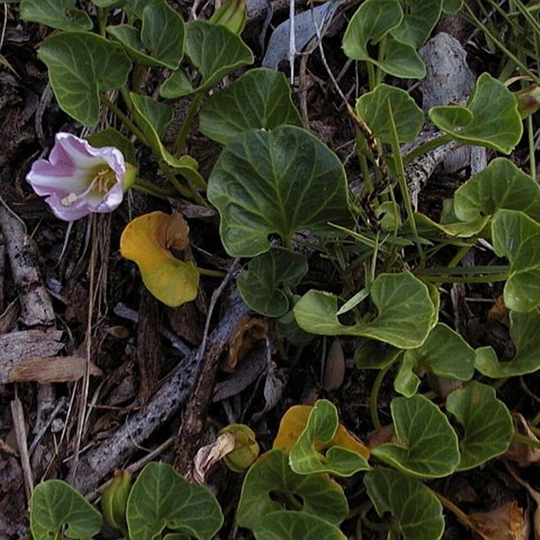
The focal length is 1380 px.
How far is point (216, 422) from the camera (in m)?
0.56
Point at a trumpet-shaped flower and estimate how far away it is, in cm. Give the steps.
Pixel: (80, 177)
Opposite edges: (26, 176), (133, 175)
Size in pixels = √((133 - 26)² + (176 - 175)²) = 107 px
Real size ≈ 4.2 cm
Depth = focal length × real size / size in pixels = 1380 × 4.2 / 107 = 54.2 cm
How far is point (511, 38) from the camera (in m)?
0.62
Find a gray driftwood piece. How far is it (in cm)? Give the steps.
Pixel: (152, 410)
Opposite edges: (79, 489), (248, 309)
Size in pixels = √((248 - 79)² + (489 - 309)²) = 247 px
Real size ≈ 10.0 cm
Depth = focal length × real size / size in pixels = 1380 × 10.0 / 247 = 55.9 cm
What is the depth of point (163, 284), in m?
0.54
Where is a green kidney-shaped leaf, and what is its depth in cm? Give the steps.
Pixel: (276, 187)
Opposite edges: (217, 208), (342, 166)
Size in pixels = √((342 - 217)² + (208 - 166)²) = 132 px
Real size ≈ 5.0 cm
Depth = focal length × real size / size in pixels = 1380 × 5.0 / 132 = 52.3 cm
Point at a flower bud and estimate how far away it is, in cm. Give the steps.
Pixel: (117, 500)
Opposite edges: (115, 528), (119, 469)
Size in pixels = √((119 - 115)² + (528 - 469)²) = 59 px
Real size ≈ 2.2 cm
Depth = focal length × real size / size in pixels = 1380 × 2.2 / 59 = 51.5 cm
